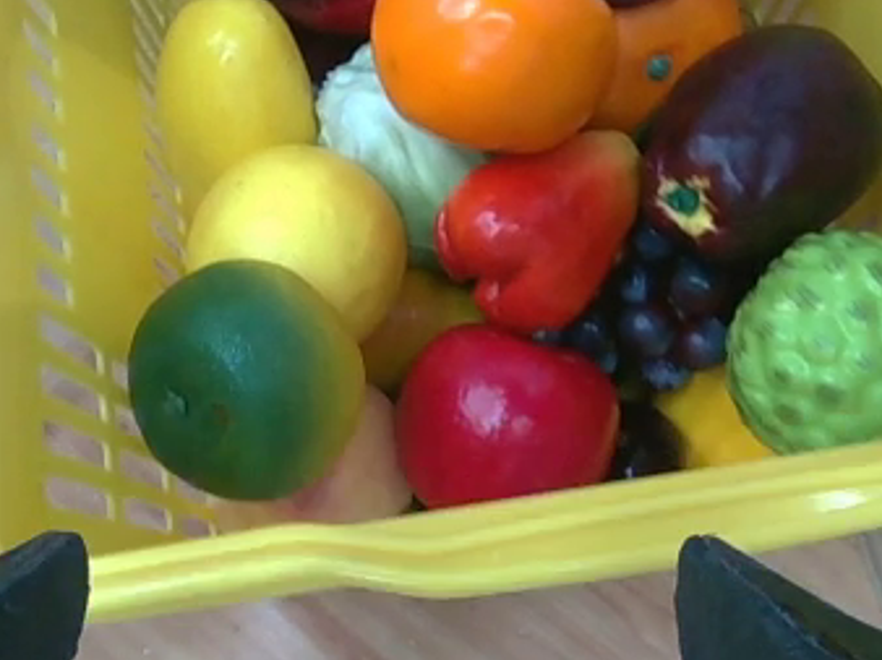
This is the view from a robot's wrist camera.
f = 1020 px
> How far ahead of your fingertips is the red apple, counting only the way the gripper faces? Measure in mm. Just the number.
146
> How far ahead of your fingertips is the purple eggplant, counting only the way the gripper faces? Measure in mm. Just the number.
195
> How far ahead of your fingertips is the basket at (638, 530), counting only the way the gripper faces? Measure in mm. Just the number.
44
